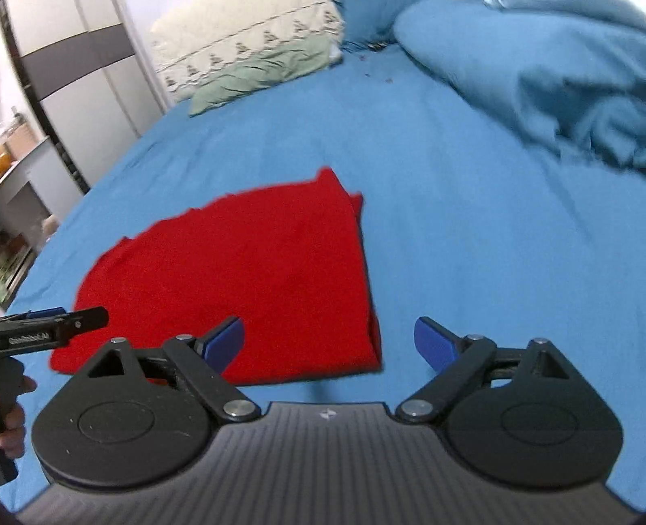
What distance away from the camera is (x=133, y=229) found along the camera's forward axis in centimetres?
53.2

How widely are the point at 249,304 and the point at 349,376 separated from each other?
0.124 meters

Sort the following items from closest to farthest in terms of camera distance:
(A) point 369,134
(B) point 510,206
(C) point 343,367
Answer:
1. (C) point 343,367
2. (B) point 510,206
3. (A) point 369,134

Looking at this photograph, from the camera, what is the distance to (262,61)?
1064 mm

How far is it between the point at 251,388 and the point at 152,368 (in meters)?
0.170

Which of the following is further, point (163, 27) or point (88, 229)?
point (163, 27)

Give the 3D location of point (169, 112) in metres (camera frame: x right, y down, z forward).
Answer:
(-0.822, -0.799, 1.324)

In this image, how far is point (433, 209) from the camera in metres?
0.326

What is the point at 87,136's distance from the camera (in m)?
1.051

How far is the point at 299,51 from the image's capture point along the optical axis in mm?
1052

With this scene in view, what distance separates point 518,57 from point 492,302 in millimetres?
344

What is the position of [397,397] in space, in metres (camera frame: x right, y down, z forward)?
(0.054, 0.098, 0.199)

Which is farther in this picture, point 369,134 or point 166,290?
point 369,134

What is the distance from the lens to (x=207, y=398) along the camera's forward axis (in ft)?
0.208

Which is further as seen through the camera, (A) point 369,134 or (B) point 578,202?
(A) point 369,134

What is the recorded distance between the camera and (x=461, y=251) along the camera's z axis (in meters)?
0.273

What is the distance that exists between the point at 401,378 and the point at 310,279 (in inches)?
5.11

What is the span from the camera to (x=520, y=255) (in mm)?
246

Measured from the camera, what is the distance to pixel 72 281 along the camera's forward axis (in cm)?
47.2

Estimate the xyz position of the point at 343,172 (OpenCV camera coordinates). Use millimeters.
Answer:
(31, -137, 445)

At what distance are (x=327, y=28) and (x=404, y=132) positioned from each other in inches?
43.45

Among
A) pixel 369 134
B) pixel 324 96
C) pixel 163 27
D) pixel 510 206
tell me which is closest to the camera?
pixel 510 206

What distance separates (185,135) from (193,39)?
693 millimetres
